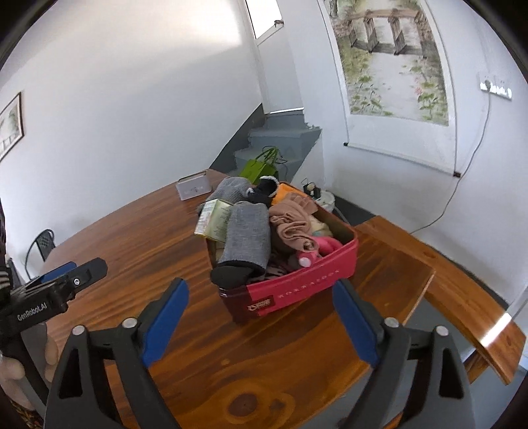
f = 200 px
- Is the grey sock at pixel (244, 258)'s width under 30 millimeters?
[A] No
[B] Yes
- A
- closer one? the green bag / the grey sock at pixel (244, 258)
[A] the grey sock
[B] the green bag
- A
